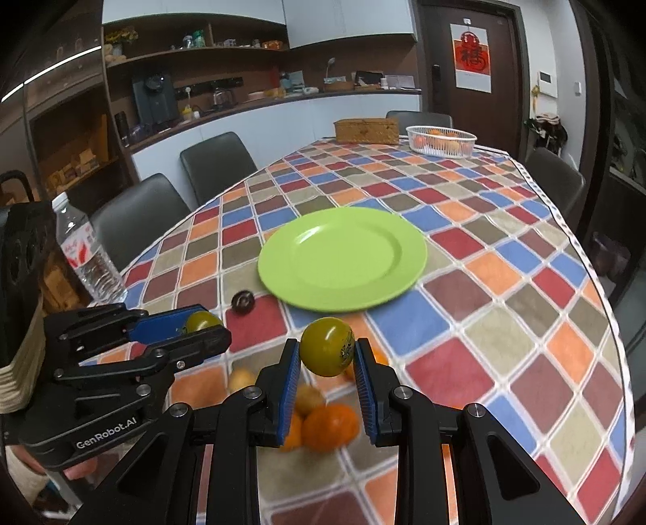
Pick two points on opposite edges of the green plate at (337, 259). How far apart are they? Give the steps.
Physical size ~ 21.3 cm
Opposite edges: (258, 262), (426, 256)
Apparent size = sqrt((426 - 258)**2 + (262 - 256)**2) = 168 px
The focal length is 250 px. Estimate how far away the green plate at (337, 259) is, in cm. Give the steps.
Depth = focal length * physical size / apparent size = 250 * 21.3 / 168 = 31.7 cm
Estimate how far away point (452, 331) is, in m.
0.23
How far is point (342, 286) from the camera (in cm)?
28.6
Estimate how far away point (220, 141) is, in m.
1.02
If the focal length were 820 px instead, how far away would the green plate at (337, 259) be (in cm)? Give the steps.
Depth = focal length * physical size / apparent size = 820 * 21.3 / 168 = 104.0 cm
